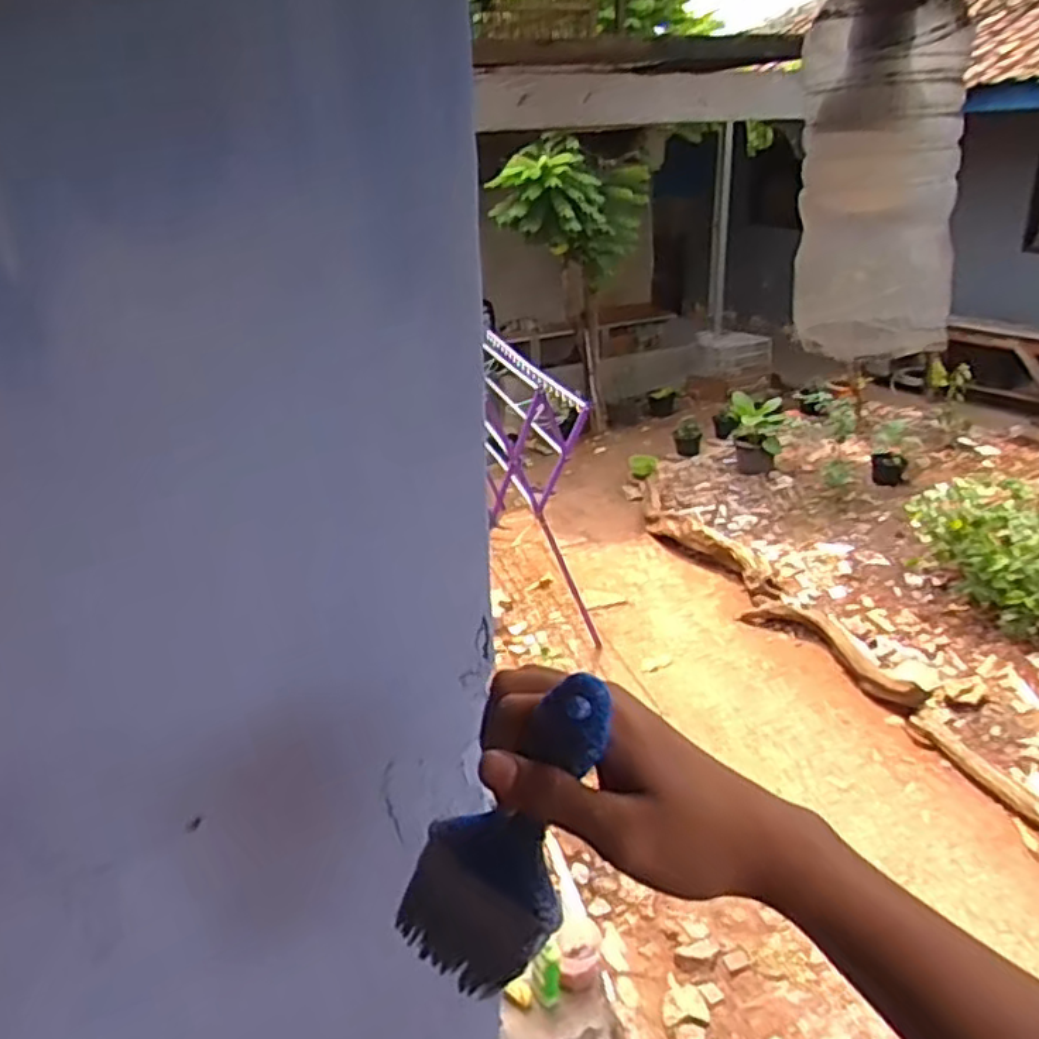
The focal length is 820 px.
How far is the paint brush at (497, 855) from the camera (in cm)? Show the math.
Edge pixels: (587, 673), (462, 992)
Real size across the view ≈ 15.9 cm
Size in pixels = √((587 − 462)² + (992 − 673)²) = 343 px
Depth = focal length × real size ÷ size in pixels = 820 × 15.9 ÷ 343 = 38.0 cm
